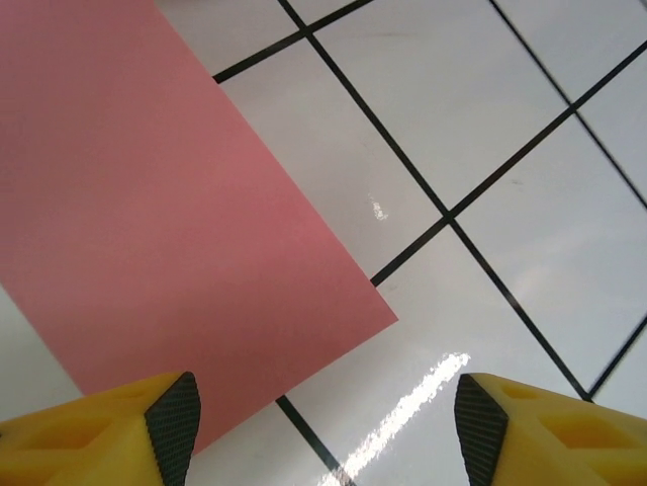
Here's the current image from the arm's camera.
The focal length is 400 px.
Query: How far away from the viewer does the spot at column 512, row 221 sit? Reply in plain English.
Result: Looking through the camera, the spot at column 512, row 221 is about 7.1 in away.
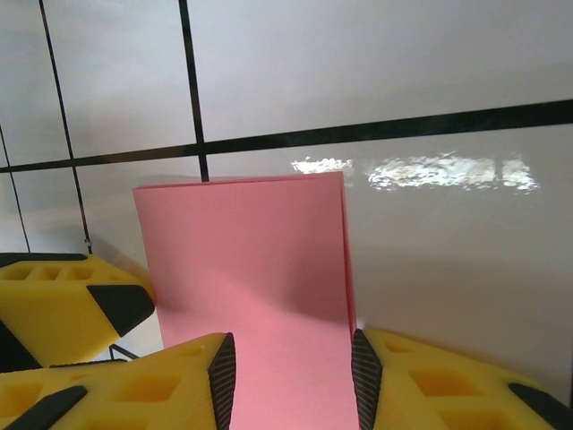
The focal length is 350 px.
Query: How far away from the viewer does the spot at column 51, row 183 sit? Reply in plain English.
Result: Looking through the camera, the spot at column 51, row 183 is about 7.8 in away.
